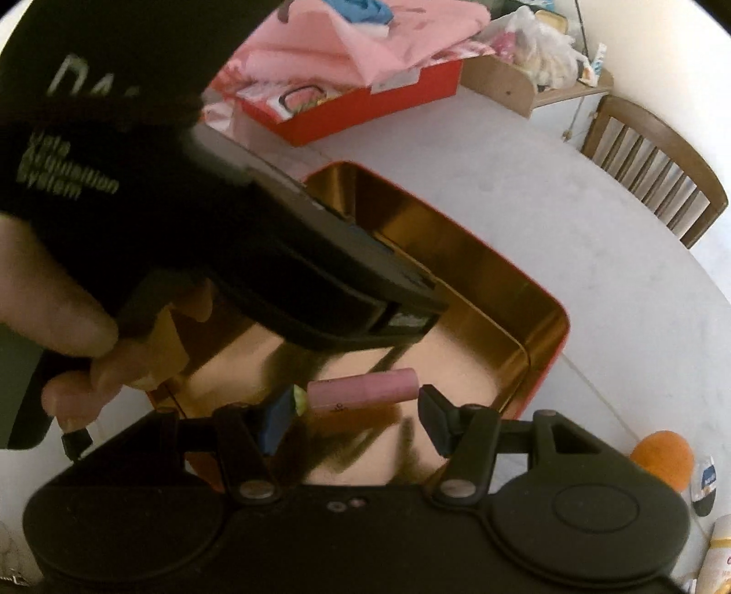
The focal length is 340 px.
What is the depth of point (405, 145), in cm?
33.6
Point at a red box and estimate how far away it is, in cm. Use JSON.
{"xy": [359, 106], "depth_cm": 33.3}
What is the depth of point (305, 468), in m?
0.17
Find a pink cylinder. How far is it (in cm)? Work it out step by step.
Location: (394, 386)
Opposite edges: (308, 398), (419, 383)
Span in the image = √((419 - 308)² + (398 - 383)²) = 112 px
Real span ≈ 4.8 cm
Distance = focal length × real span / span in the image = 340 × 4.8 / 112 = 14.6 cm
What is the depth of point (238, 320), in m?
0.22
